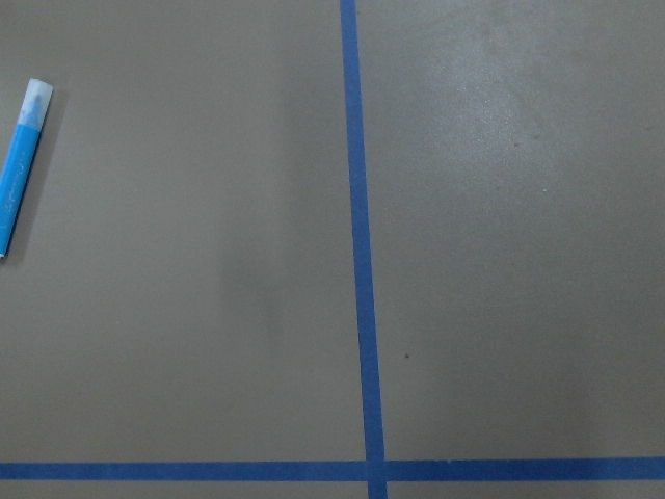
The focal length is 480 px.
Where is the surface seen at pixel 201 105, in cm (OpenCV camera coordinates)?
(-8.9, -9.6, 32.4)

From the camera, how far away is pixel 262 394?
0.899 feet

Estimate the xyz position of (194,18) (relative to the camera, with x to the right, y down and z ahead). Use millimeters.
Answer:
(-98, -163, 340)

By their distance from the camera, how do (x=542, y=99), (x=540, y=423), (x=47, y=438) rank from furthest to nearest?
(x=47, y=438) > (x=542, y=99) > (x=540, y=423)

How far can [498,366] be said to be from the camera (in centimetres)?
24.7

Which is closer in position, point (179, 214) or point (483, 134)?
point (483, 134)

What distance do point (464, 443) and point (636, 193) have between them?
0.512ft

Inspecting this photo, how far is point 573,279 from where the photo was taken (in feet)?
0.81

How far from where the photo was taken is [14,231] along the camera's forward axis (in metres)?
0.34

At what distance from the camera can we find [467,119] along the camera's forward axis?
27.8cm

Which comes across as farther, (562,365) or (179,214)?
(179,214)

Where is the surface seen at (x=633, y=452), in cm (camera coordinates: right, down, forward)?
(14.2, 9.7, 22.5)

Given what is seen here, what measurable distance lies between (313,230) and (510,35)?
16.3 cm

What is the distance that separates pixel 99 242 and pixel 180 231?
0.06 m

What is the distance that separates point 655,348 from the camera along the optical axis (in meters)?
0.23

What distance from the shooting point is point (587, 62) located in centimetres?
26.8

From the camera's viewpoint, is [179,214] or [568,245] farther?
[179,214]

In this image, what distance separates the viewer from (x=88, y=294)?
0.32 meters

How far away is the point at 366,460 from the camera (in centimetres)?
25.3

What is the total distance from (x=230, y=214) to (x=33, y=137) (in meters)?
0.17

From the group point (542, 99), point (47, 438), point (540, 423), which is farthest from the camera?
point (47, 438)

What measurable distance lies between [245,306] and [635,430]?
0.694 ft

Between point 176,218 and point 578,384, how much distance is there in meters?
0.25
